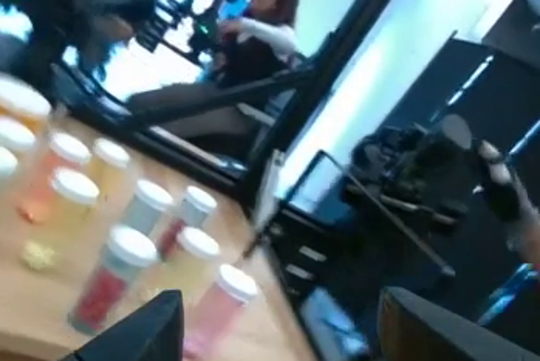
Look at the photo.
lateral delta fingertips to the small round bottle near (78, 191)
98 mm left
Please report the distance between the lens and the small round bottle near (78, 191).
278 mm
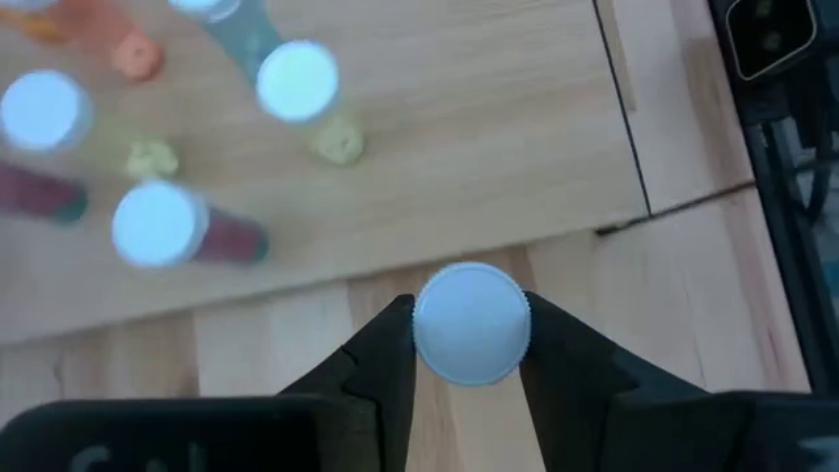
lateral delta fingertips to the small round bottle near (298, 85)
50 mm left
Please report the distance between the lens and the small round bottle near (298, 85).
133 mm
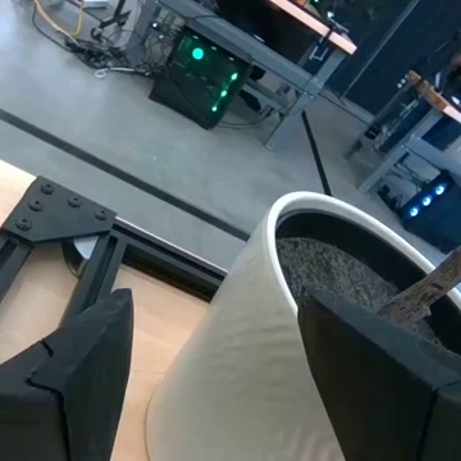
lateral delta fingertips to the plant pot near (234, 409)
11 mm right
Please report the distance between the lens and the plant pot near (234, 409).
150 mm
